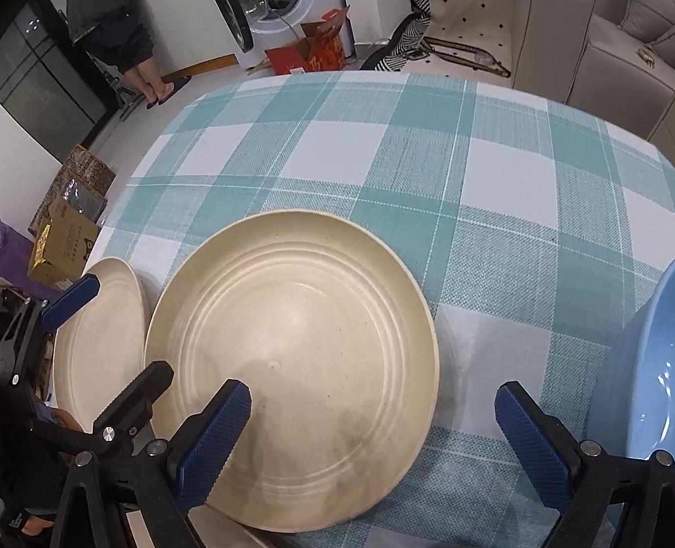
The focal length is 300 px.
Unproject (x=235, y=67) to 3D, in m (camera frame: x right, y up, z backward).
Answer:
(-0.611, 1.174, -1.356)

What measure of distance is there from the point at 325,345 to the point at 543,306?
0.14m

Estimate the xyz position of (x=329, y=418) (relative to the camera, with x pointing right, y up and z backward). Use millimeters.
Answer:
(-6, -83, -162)

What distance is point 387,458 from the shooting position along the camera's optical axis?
0.13 metres

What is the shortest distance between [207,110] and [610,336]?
49.6 cm

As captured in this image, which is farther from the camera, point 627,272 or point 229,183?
point 229,183

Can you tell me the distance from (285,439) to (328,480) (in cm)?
3.7

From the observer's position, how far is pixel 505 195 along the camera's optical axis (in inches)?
7.60

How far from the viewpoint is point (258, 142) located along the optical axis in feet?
0.92

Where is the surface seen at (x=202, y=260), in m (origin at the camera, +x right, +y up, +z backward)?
(-0.099, 0.012, -0.207)

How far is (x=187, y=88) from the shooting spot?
1442 mm

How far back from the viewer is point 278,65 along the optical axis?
91.0 cm

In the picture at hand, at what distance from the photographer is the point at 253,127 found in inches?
11.54

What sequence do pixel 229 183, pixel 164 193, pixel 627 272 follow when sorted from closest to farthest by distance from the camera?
pixel 627 272, pixel 229 183, pixel 164 193

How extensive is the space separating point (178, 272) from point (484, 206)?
0.738 feet

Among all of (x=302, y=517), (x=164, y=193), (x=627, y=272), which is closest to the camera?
(x=302, y=517)

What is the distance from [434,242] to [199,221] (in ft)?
0.67

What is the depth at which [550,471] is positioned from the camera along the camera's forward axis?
5.5 cm

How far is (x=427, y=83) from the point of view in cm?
26.2

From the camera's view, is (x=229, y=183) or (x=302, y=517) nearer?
(x=302, y=517)

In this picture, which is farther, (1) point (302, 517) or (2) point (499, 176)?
(2) point (499, 176)

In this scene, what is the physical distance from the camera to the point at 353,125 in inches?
10.07

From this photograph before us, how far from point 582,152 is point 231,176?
329 millimetres
